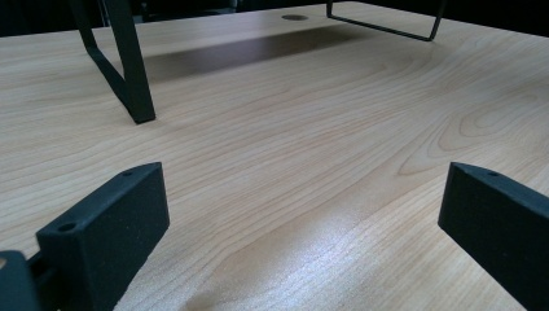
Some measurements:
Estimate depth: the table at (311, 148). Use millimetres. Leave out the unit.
241

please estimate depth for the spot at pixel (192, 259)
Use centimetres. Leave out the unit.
15.4

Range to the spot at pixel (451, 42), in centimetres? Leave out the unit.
53.5

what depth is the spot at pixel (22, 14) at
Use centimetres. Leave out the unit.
127.1

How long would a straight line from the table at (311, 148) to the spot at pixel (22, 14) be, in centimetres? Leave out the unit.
168.7

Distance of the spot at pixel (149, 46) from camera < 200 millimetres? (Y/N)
N.

